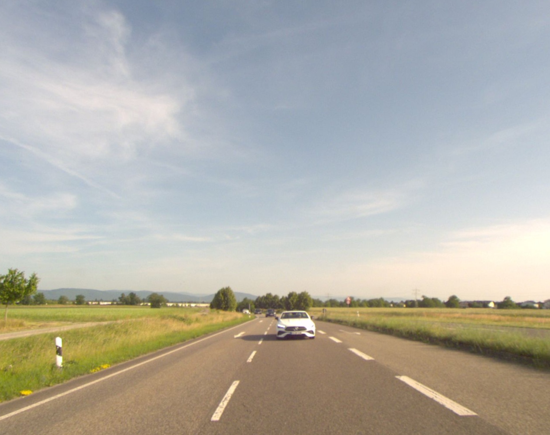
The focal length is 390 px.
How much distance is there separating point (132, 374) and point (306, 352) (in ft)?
20.5

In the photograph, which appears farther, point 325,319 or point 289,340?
point 325,319

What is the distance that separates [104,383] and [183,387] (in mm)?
2274

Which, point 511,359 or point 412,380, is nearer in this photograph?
point 412,380

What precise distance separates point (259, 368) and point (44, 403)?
5245 millimetres

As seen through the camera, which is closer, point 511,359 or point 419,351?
point 511,359

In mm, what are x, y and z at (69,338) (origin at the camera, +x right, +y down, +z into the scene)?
(-10694, 6214, 19688)

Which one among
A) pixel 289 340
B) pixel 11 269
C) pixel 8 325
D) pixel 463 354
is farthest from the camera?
pixel 11 269

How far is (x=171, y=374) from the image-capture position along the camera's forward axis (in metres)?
9.82

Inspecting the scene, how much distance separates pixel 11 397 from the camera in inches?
281

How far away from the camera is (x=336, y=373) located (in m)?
9.20

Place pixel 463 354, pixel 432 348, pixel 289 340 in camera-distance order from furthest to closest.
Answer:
pixel 289 340 → pixel 432 348 → pixel 463 354

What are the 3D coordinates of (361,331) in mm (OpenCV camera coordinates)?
(5348, 6953, 23348)

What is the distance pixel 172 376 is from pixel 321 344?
8.56 metres

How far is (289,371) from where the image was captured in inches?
380

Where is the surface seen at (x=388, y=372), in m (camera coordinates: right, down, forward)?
(2.84, 3.77, 9.17)

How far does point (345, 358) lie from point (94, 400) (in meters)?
7.57

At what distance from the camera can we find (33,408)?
669 cm

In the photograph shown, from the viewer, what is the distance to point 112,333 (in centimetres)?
2287

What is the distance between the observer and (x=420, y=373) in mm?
8917

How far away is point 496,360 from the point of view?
10374 millimetres

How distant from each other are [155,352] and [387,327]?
13348mm

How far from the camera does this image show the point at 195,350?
15.8m
